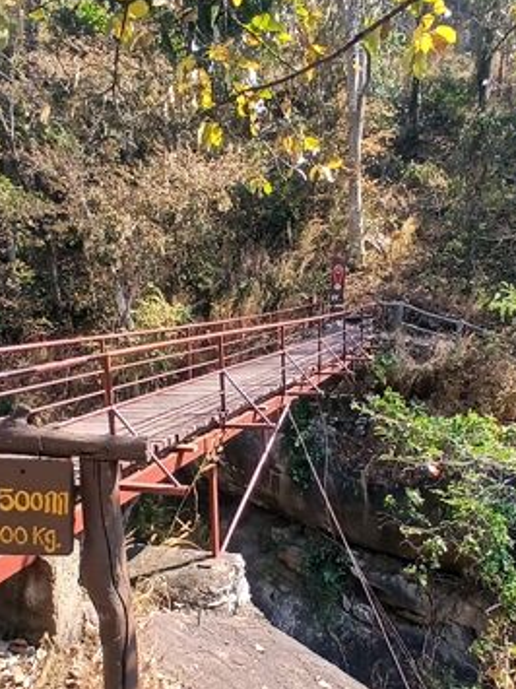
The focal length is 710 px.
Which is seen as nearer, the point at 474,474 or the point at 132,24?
the point at 132,24

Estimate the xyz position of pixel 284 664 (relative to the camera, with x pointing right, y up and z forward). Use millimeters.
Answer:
(198, -2391, 5088)

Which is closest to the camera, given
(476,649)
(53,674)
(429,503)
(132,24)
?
(132,24)

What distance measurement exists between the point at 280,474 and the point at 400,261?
718 cm

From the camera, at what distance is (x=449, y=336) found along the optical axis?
36.3 ft

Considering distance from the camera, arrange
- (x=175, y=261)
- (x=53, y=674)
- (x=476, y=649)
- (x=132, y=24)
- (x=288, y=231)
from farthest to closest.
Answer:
(x=288, y=231) > (x=175, y=261) > (x=476, y=649) > (x=53, y=674) > (x=132, y=24)

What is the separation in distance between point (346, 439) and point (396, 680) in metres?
3.11

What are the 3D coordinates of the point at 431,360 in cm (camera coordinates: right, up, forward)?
(242, -24, 1002)

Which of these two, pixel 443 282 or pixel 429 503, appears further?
pixel 443 282

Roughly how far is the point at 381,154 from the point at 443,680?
13.9 m

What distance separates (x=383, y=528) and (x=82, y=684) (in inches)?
227

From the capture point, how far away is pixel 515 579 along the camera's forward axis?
7.55m

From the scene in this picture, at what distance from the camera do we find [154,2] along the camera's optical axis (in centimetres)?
225

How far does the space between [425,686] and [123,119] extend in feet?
33.4

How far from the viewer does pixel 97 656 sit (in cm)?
387

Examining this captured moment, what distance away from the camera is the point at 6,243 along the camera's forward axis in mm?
12107

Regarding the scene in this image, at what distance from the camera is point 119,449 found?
235 cm

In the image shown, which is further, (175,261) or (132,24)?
(175,261)

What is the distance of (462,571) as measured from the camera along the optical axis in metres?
8.04

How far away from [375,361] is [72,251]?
5.74 metres

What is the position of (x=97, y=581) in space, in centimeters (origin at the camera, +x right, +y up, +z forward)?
(-56, -83, 241)

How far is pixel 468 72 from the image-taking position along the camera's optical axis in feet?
71.5

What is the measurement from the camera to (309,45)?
9.17 ft
